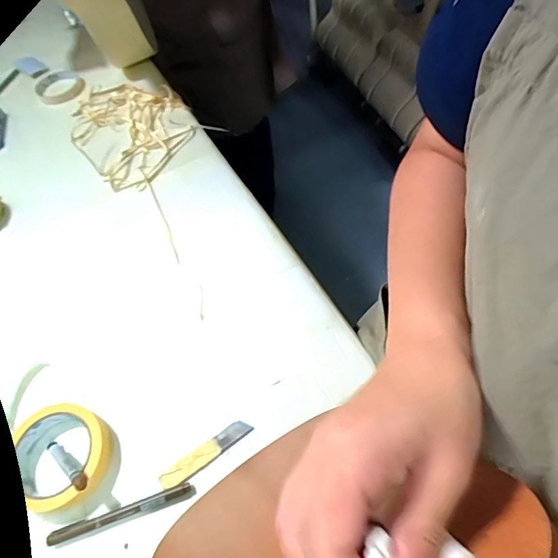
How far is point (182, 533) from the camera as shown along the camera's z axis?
324 mm

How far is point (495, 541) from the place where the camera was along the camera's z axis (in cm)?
16.9

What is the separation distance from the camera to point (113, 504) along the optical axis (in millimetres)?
415

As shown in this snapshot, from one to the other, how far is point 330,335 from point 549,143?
0.349 m

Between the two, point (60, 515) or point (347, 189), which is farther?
point (347, 189)

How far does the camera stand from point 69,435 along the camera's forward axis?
1.473 feet

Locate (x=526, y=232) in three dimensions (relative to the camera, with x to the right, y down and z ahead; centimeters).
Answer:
(9.4, -1.8, 16.0)

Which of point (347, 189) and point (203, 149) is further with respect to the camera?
point (347, 189)

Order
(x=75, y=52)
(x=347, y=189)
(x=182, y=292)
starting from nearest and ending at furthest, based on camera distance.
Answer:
(x=182, y=292), (x=75, y=52), (x=347, y=189)

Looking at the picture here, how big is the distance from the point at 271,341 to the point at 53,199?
40.6cm

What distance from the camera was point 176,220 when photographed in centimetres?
59.0

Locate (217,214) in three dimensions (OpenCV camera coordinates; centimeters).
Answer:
(-8.6, -9.1, 58.5)

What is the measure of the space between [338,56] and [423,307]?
1453mm

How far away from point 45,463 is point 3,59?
32.37 inches

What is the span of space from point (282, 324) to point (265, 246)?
4.67 inches

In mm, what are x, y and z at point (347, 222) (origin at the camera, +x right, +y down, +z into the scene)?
(301, -250, 1847)

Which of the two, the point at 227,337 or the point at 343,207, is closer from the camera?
the point at 227,337

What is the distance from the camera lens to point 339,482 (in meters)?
0.160

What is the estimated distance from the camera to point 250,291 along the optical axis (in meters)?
0.514

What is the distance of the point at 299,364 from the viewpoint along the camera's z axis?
46.5 centimetres

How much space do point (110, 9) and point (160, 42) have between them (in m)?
0.195

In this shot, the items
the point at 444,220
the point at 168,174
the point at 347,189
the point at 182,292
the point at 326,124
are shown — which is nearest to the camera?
the point at 444,220

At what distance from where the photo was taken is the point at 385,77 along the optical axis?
1.353m
